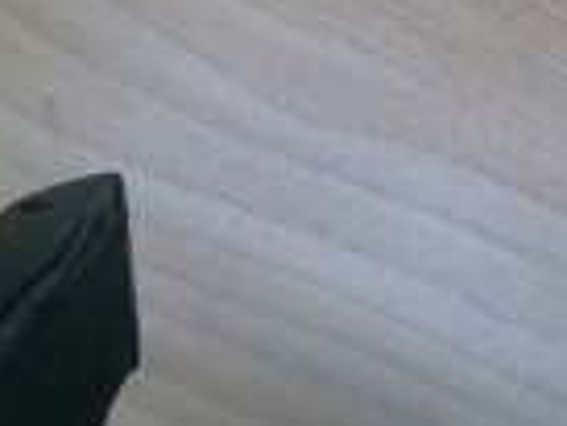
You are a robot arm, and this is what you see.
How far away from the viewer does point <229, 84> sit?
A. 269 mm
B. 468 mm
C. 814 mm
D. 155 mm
D
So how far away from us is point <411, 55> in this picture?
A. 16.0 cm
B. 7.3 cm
A
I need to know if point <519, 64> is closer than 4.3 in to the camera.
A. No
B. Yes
A
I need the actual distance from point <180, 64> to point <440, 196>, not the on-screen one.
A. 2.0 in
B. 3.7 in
A
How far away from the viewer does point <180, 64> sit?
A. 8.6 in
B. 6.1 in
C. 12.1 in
B
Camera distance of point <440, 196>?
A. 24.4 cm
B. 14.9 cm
B
